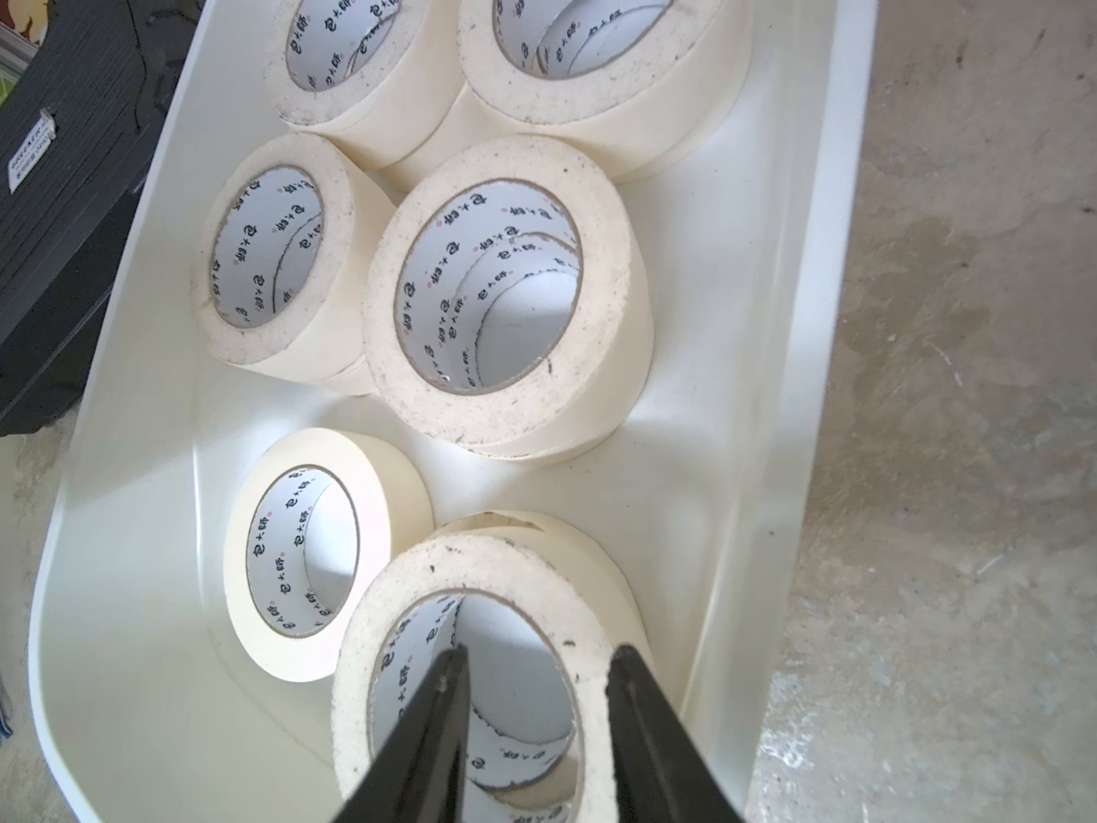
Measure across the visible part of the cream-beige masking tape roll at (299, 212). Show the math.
True span ≈ 11.5 cm
Opposite edges: (277, 376), (305, 134)
Span in the image = √((305 - 277)² + (376 - 134)²) = 244 px
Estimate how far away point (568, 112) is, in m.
0.174
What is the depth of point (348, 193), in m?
0.213
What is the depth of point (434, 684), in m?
0.082
